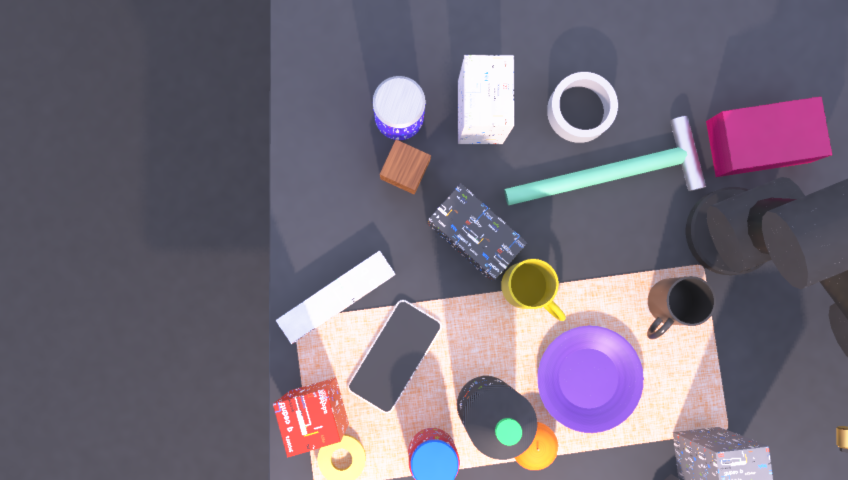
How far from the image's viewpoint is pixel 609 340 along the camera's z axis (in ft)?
4.752

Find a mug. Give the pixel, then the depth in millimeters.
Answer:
[532, 287], 1461 millimeters

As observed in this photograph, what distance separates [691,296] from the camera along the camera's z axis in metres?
1.466

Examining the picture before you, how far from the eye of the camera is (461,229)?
1.393 metres

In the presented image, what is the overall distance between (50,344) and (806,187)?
1.616 meters

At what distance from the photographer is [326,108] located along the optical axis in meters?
1.479

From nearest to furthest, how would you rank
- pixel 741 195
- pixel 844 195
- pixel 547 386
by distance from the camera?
pixel 844 195 → pixel 741 195 → pixel 547 386

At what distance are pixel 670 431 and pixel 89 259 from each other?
4.500 feet

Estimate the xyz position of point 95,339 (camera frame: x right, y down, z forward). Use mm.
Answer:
(-738, 223, 2195)

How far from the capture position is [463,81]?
1.356m

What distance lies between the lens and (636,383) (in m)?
1.442

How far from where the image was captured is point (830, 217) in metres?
1.116

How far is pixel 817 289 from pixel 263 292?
120.7 cm

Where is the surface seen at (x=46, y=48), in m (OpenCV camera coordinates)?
(-0.864, -0.438, 2.236)

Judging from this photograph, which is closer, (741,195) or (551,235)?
(741,195)

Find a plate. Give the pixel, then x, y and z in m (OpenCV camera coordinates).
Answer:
[590, 379], at (0.248, 0.208, 1.454)

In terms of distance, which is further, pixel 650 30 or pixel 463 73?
pixel 650 30

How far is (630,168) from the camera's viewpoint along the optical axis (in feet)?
4.782

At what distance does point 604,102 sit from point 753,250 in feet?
1.078
